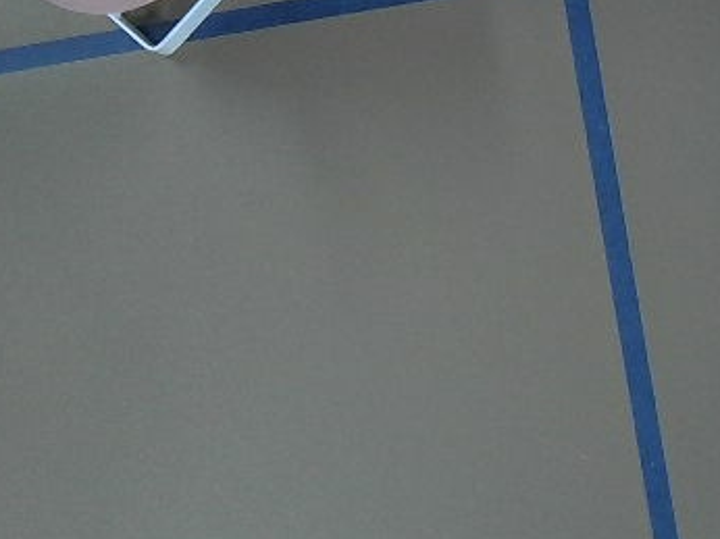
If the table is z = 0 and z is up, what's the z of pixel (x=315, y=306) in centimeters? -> 0.0
